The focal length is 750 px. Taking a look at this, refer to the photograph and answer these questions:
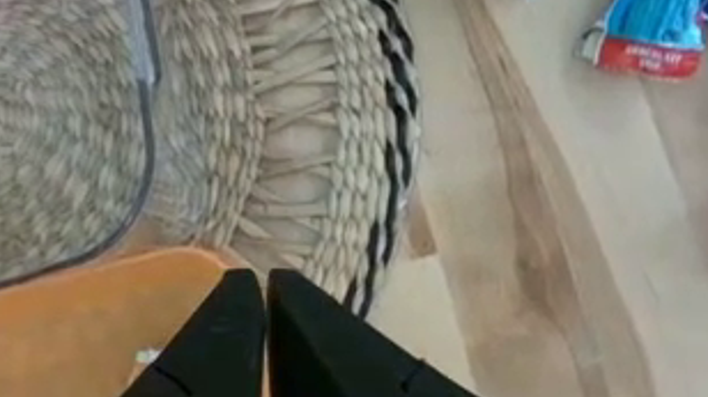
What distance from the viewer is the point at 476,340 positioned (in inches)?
11.49

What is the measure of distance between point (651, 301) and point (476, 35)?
11.6cm

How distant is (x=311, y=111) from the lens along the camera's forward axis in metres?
0.303

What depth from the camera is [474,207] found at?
11.74 inches

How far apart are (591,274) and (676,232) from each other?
3.2 cm

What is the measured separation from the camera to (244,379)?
0.234 feet

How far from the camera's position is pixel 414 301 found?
11.60 inches

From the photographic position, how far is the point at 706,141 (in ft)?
0.974

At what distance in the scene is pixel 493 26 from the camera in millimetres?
307

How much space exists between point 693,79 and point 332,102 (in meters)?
0.131

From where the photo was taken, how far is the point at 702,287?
0.953 ft

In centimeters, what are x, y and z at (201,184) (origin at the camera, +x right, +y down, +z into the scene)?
(-6.3, -0.6, 30.1)

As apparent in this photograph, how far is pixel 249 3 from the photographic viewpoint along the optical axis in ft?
1.019

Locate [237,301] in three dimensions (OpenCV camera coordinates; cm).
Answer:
(-1.4, 1.3, 9.1)

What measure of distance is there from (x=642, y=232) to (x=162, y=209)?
180 millimetres

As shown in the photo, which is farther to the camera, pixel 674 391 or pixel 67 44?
pixel 67 44

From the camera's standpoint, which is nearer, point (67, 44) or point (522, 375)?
point (522, 375)

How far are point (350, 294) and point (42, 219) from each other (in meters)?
0.133

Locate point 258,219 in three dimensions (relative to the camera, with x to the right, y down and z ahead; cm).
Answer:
(-3.9, 0.8, 29.9)
